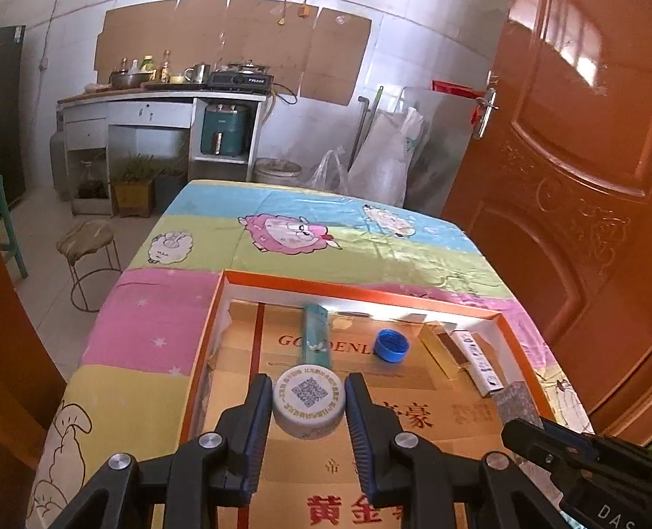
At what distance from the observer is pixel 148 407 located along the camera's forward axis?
6.34 inches

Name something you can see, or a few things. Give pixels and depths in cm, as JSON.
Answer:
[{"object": "printed code", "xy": [308, 397], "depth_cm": 10.9}]

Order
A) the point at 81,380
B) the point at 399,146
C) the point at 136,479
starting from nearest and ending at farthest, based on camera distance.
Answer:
the point at 136,479
the point at 81,380
the point at 399,146

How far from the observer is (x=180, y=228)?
0.35 m

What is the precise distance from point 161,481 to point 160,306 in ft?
0.69

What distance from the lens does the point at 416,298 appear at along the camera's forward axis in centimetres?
28.5

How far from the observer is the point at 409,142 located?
1.29m

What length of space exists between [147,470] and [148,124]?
1.66 metres

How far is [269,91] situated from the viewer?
131.7cm

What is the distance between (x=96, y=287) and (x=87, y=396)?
1.19m

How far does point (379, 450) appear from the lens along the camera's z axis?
7.2 cm

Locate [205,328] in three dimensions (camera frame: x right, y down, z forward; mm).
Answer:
(-82, 43, 195)

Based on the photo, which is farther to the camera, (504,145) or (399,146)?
(399,146)

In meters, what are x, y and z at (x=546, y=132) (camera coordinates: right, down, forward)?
(0.570, -0.365, 0.587)

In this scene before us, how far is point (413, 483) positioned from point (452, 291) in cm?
35.4

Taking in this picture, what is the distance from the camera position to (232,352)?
215 millimetres

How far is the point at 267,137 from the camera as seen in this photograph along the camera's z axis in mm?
1800

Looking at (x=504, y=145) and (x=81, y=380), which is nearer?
(x=81, y=380)
